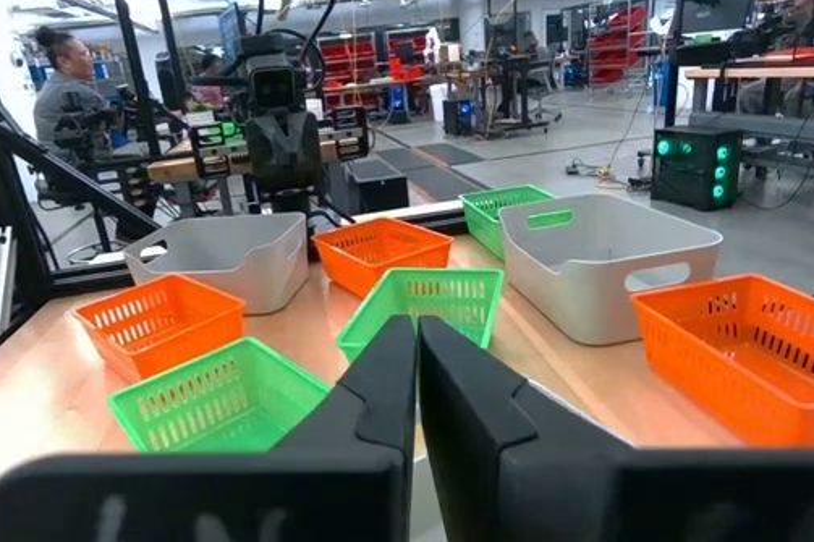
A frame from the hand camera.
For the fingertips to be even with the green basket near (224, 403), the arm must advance 24 cm.
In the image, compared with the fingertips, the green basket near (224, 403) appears lower.
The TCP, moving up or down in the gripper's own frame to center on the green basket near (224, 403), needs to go 20 cm down.
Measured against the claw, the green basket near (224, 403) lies left.
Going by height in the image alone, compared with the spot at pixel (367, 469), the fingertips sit higher.
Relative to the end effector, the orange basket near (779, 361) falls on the right.
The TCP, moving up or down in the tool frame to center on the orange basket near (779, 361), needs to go 17 cm down.
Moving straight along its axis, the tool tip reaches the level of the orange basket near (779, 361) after 25 cm.
